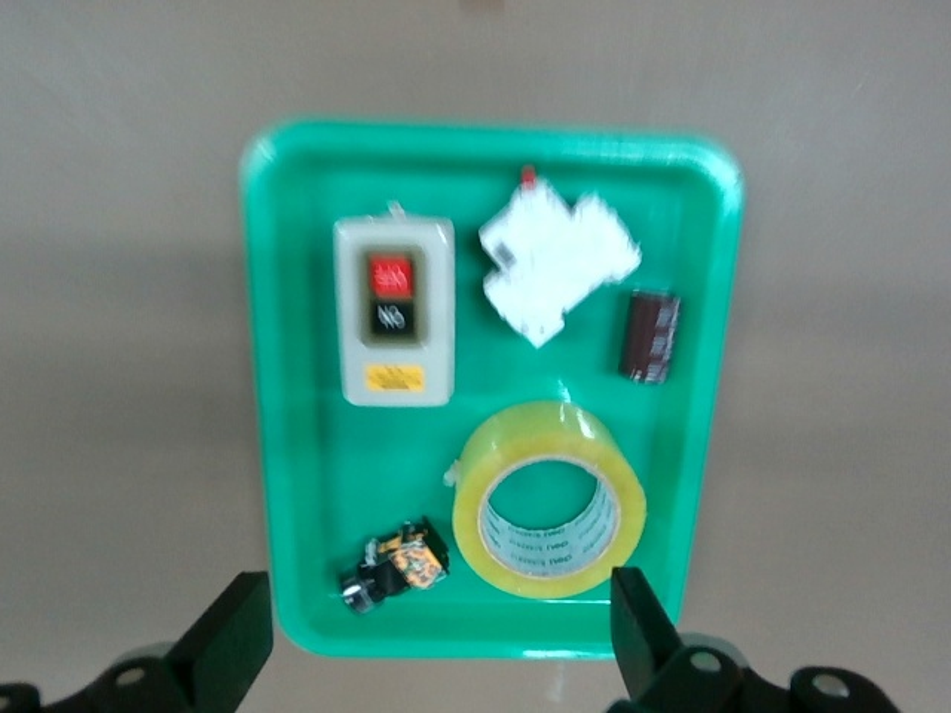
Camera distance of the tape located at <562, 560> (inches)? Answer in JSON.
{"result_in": 14.0}
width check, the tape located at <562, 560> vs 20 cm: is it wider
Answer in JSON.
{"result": false}
